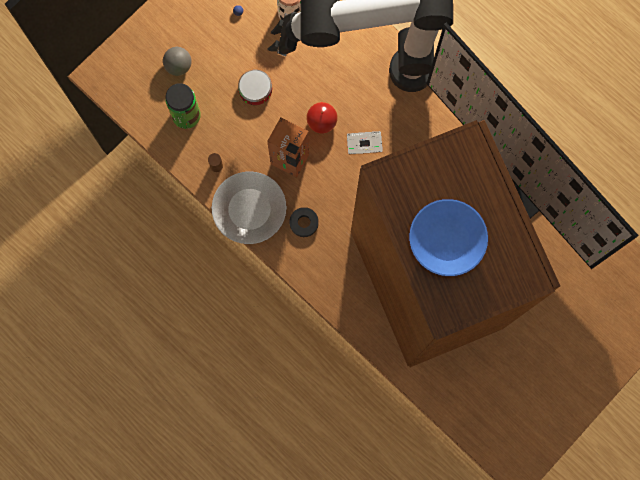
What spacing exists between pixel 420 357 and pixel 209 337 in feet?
4.187

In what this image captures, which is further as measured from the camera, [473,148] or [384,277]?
[384,277]

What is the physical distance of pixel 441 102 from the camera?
9.106 ft

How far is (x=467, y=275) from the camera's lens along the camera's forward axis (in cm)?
208.8

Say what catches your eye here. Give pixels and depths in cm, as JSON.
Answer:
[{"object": "card", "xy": [364, 142], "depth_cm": 275.3}, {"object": "can", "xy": [255, 87], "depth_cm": 274.5}]

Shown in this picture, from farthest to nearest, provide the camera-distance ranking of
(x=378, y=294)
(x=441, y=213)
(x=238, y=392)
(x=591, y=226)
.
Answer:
(x=238, y=392), (x=378, y=294), (x=591, y=226), (x=441, y=213)

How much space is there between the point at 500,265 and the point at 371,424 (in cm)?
150.9

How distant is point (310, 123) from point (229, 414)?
46.52 inches

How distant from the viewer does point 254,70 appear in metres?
2.754

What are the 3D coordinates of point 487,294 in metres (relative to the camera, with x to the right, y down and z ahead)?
(0.317, 0.103, 2.081)

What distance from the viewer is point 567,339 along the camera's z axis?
265.7 cm

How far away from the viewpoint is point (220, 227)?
2.687 metres

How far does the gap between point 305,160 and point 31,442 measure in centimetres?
142.0

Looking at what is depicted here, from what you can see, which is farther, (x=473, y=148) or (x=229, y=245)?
(x=229, y=245)

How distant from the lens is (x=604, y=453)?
3.476 m

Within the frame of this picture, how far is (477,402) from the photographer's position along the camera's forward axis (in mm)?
2625

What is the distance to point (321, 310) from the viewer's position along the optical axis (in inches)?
105.04

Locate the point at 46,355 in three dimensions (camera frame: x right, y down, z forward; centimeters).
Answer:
(-87.7, 37.1, 353.0)
